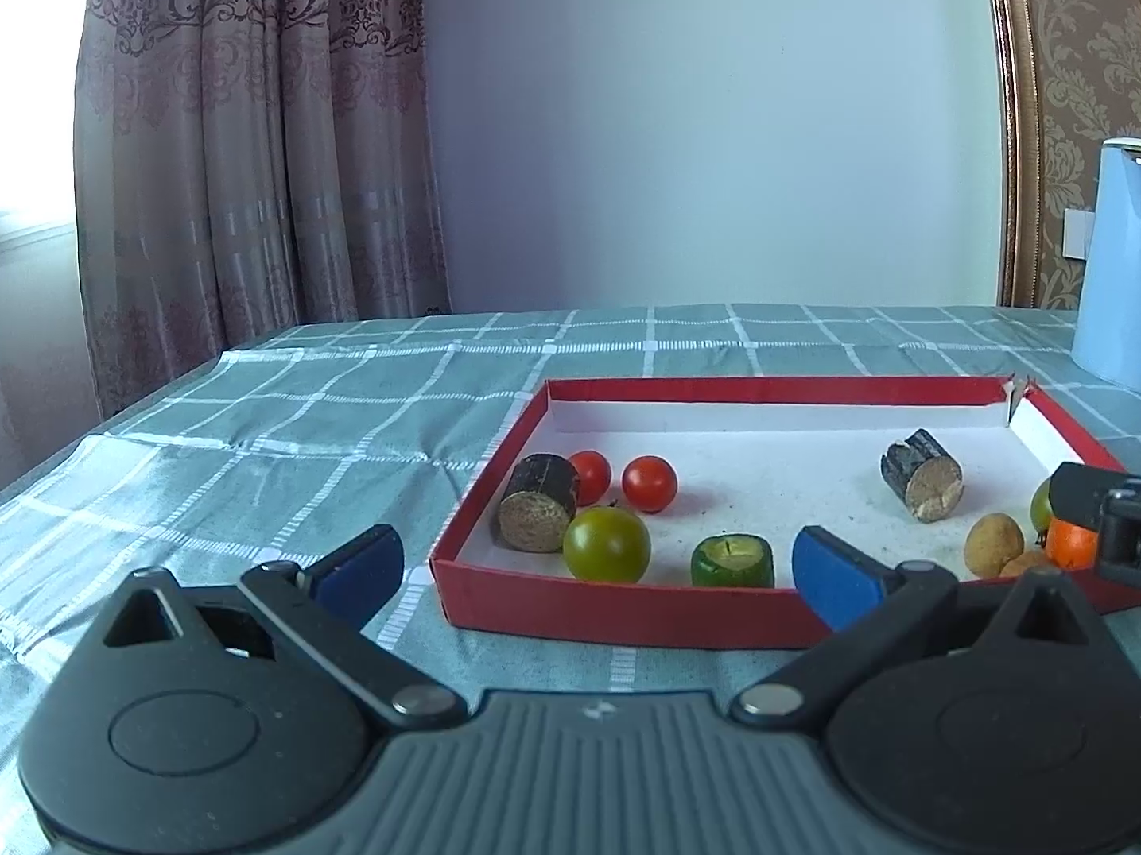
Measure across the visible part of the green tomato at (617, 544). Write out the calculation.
Physical size ≈ 3.5 cm
Endpoints: (560, 544), (650, 544)
Size in pixels = 650 - 560 = 90 px
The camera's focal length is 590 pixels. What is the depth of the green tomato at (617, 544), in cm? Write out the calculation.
Distance = focal length · physical size / size in pixels = 590 · 3.5 / 90 = 22.9 cm
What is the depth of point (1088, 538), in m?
0.17
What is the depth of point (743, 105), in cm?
103.5
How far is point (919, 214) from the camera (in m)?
0.98
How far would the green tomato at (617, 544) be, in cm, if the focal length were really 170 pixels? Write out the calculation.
Distance = focal length · physical size / size in pixels = 170 · 3.5 / 90 = 6.6 cm
